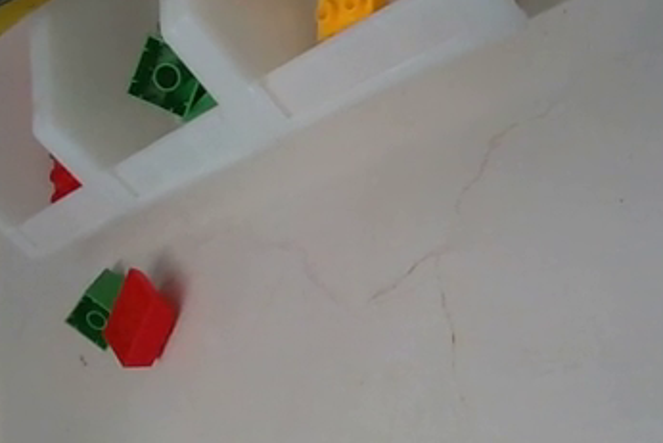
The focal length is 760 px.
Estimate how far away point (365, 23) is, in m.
0.267
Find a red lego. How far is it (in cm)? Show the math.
Position in the image: (142, 321)
Opposite edges: (124, 364), (156, 288)
Span in the image = √((156 − 124)² + (364 − 288)²) = 82 px
Physical span ≈ 4.7 cm
Distance from the camera = focal length × physical span ÷ span in the image = 760 × 4.7 ÷ 82 = 43.6 cm
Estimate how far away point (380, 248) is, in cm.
32.0
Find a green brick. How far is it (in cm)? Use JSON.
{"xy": [94, 307], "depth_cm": 45.3}
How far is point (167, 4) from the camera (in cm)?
30.1
